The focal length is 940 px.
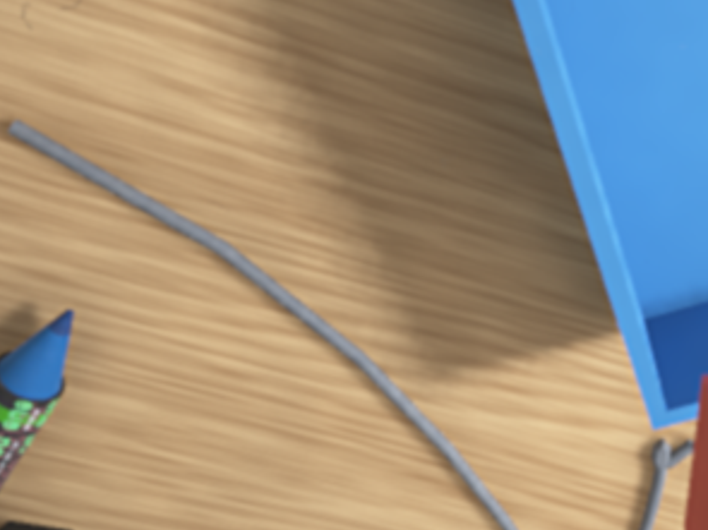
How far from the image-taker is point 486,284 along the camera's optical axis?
238 millimetres

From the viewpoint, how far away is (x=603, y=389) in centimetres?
24.9

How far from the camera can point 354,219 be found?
23.4 centimetres

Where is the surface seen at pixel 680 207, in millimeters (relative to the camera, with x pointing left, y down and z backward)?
(-78, -14, -217)

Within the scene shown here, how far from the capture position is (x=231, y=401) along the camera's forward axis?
0.872 feet

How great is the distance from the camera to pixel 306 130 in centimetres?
22.4

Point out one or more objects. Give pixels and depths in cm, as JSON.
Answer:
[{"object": "marker", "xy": [10, 411], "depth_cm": 25.2}]

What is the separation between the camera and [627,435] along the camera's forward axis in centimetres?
25.5

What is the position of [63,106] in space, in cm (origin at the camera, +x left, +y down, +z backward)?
(6.4, -3.5, -23.0)

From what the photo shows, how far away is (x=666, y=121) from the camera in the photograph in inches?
8.17

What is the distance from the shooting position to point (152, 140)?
231 mm
